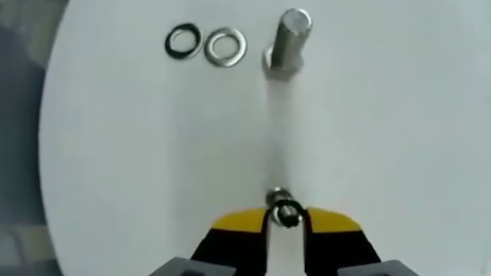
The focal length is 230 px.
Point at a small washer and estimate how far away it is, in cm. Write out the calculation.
Location: (230, 61)
Opposite edges: (205, 47), (246, 47)
Apparent size = 246 − 205 = 41 px
Actual size ≈ 3.4 cm
Depth = focal length × actual size / apparent size = 230 × 3.4 / 41 = 19.1 cm
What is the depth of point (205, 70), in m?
0.173
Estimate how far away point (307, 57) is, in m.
0.185
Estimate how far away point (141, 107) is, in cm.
16.2
